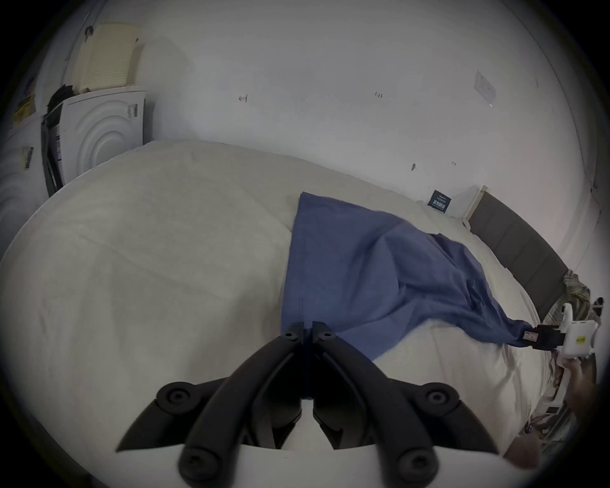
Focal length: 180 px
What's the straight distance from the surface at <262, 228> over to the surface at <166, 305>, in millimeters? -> 184
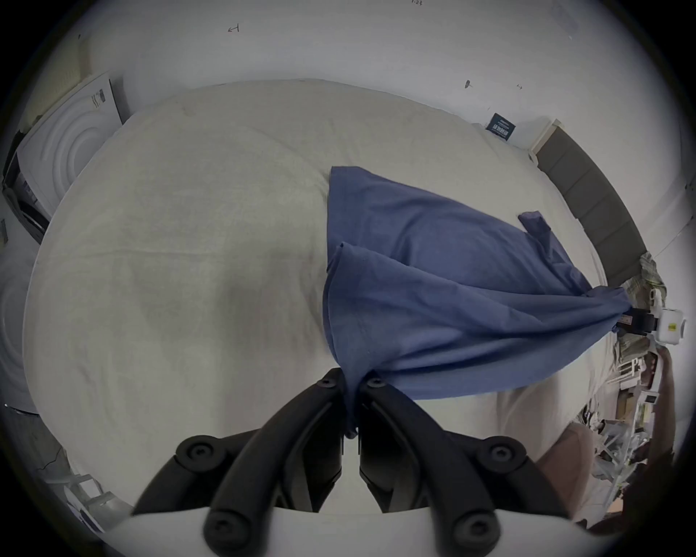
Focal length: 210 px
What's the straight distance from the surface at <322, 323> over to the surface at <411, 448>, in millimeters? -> 145
